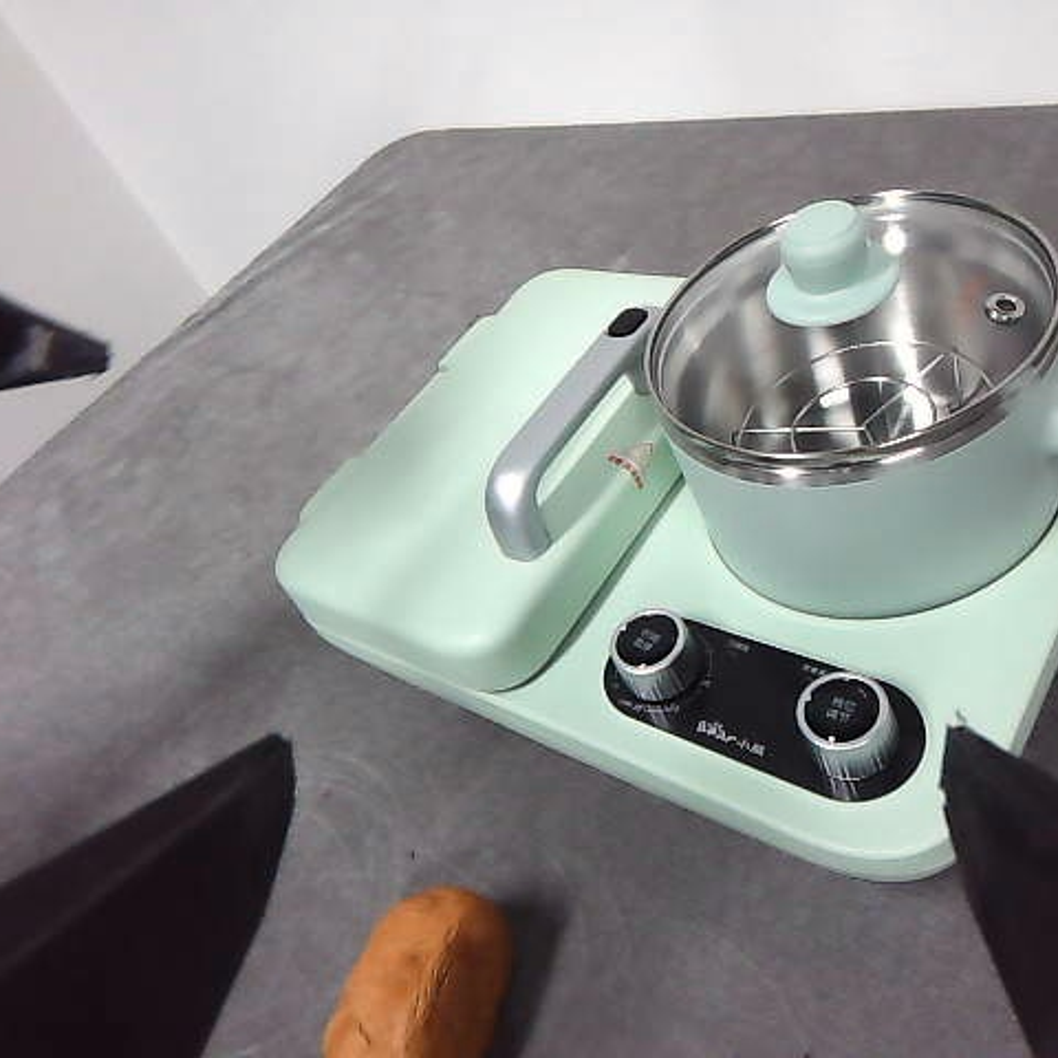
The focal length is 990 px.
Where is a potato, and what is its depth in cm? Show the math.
Pixel: (419, 970)
Opposite edges: (351, 972), (510, 972)
Apparent span = 510 - 351 = 159 px
Real span ≈ 6.0 cm
Depth = focal length × real span / apparent span = 990 × 6.0 / 159 = 37.4 cm
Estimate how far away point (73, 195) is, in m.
1.453
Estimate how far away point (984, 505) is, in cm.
35.8
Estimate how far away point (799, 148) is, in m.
0.777
